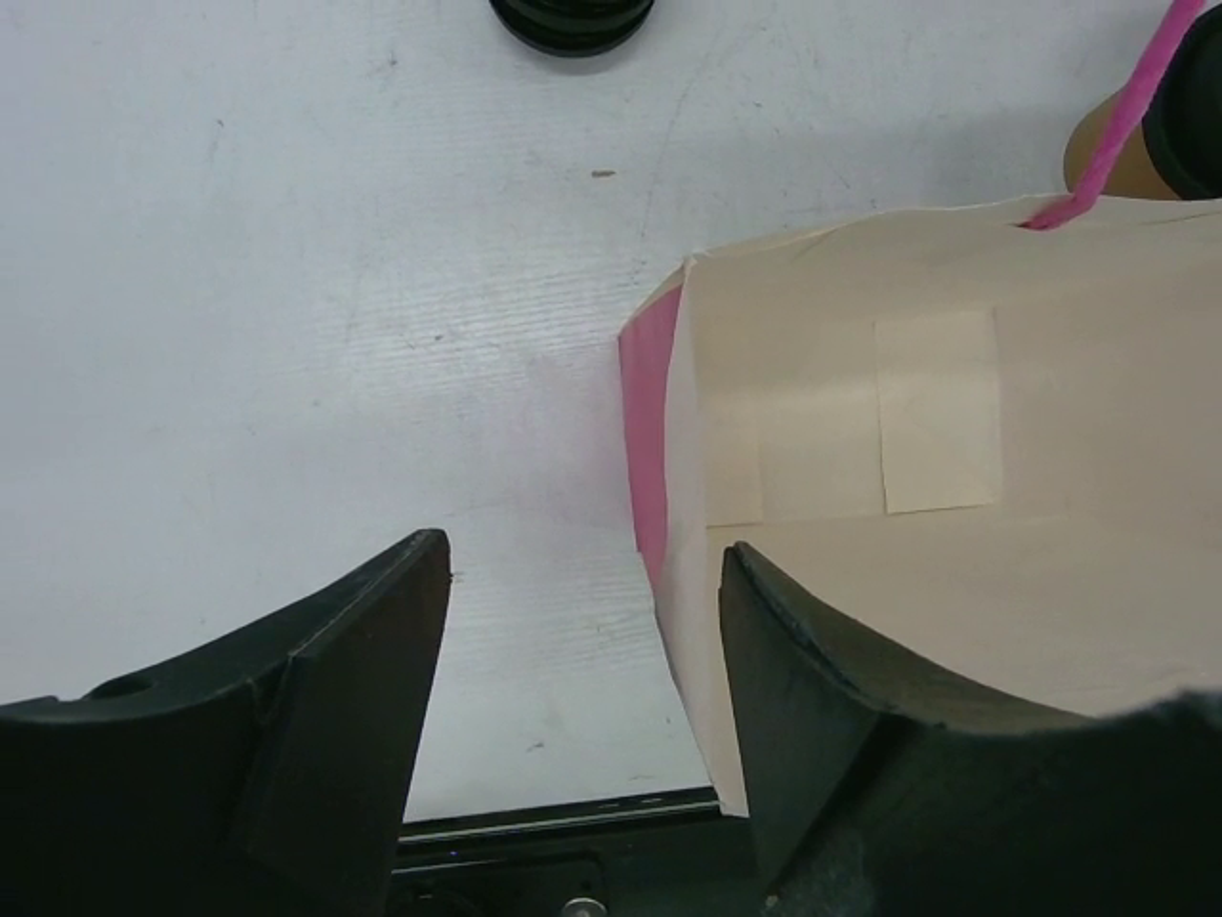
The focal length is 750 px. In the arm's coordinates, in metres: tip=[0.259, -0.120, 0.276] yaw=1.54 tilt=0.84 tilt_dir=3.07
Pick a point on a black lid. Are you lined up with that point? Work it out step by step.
Black lid: at (1180, 125)
Going straight down, the gripper lands at: (583, 476)
Gap right in the image: about 0.248 m
Gap up in the image: about 0.155 m
Image right, in the arm's axes = (cos(yaw), sin(yaw)) = (cos(1.54), sin(1.54)) = (0.031, 1.000)
Image up, in the arm's axes = (-sin(yaw), cos(yaw)) = (-1.000, 0.031)
Move = gap right * image right + gap up * image up = 0.248 * (0.031, 1.000) + 0.155 * (-1.000, 0.031) = (-0.147, 0.253) m
New position = tip + move = (0.259, -0.120) + (-0.147, 0.253) = (0.112, 0.133) m
Distance to move = sqrt((-0.147)^2 + 0.253^2) = 0.293 m
Lined up (within 0.02 m)? 0.293 >= 0.02, so no
